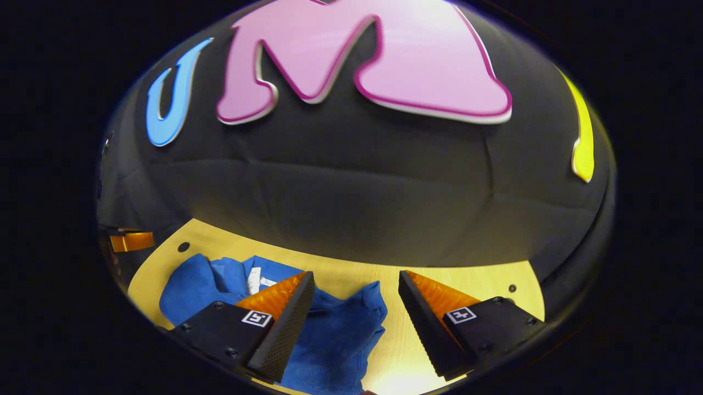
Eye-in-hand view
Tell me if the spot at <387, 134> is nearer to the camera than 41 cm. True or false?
True
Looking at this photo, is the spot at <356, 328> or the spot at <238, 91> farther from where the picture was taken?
The spot at <356, 328>
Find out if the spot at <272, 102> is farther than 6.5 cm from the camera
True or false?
True
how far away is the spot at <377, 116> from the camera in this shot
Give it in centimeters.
15.9 cm
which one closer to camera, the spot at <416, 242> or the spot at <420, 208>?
The spot at <420, 208>
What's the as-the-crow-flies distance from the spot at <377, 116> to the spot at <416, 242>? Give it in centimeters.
23.5 cm
